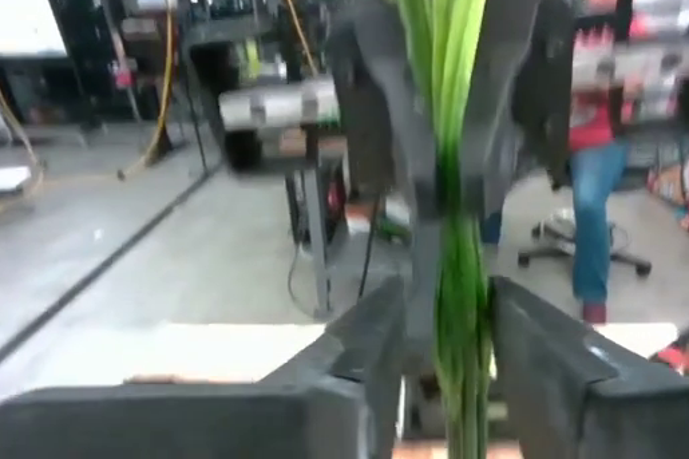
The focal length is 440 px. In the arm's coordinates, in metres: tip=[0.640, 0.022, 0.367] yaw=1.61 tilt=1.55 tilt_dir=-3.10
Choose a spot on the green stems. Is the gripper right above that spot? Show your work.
Green stems: pixel (456, 299)
Where the gripper would land: (446, 297)
Offset right in the image ≈ 0.002 m
Offset up in the image ≈ -0.006 m
Image right, in the arm's axes = (cos(yaw), sin(yaw)) = (cos(1.61), sin(1.61)) = (-0.039, 0.999)
Image up, in the arm's axes = (-sin(yaw), cos(yaw)) = (-0.999, -0.039)
Move = offset right * image right + offset up * image up = 0.002 * (-0.039, 0.999) + (-0.006) * (-0.999, -0.039) = (0.006, 0.002) m
Goal = tip + move = (0.640, 0.022) + (0.006, 0.002) = (0.646, 0.024) m
Length of the move = sqrt(0.006^2 + 0.002^2) = 0.006 m
Lined up (within 0.02 m)? 0.006 < 0.02, so yes
